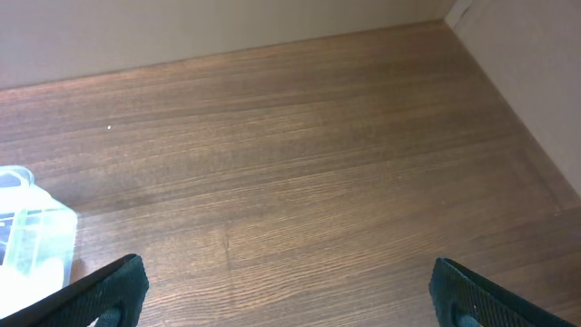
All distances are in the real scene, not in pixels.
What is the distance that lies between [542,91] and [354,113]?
0.909 feet

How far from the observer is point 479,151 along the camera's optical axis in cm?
43.3

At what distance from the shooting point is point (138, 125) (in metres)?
0.415

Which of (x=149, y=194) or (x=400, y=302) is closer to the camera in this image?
(x=400, y=302)

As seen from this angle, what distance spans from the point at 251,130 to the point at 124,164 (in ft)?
0.570

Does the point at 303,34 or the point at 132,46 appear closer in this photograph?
the point at 132,46

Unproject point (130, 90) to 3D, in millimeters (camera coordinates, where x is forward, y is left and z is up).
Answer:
(441, 237, 109)

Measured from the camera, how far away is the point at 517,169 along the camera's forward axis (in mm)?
423

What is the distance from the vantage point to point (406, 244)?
14.29 inches

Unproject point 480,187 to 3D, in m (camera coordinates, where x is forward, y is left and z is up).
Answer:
(0.406, -0.268, -0.035)

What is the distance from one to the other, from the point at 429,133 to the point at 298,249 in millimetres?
266

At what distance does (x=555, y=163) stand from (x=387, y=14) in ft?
1.159

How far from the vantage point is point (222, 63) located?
0.477 metres

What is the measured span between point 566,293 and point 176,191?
489 mm

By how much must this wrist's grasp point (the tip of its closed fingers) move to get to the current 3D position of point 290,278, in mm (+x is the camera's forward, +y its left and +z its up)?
(242, -4, -98)

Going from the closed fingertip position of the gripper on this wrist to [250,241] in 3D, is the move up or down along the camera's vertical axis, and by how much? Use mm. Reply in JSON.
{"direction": "down", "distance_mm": 59}

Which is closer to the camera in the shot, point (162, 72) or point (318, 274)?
point (318, 274)

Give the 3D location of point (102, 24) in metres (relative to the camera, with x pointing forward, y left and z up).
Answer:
(0.386, 0.246, 0.183)

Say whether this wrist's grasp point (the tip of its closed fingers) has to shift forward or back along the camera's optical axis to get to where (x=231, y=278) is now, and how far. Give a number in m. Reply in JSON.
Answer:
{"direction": "forward", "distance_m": 0.238}

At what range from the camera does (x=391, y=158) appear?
41.7 cm

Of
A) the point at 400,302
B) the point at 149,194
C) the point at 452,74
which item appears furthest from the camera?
the point at 452,74

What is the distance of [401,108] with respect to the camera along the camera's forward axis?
1.507 feet

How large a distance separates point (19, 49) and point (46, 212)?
0.730 feet

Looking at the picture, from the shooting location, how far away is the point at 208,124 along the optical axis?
16.65 inches

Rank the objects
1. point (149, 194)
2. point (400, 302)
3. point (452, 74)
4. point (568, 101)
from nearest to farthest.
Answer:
point (400, 302)
point (149, 194)
point (568, 101)
point (452, 74)

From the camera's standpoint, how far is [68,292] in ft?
0.217

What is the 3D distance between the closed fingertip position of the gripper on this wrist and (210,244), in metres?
0.277
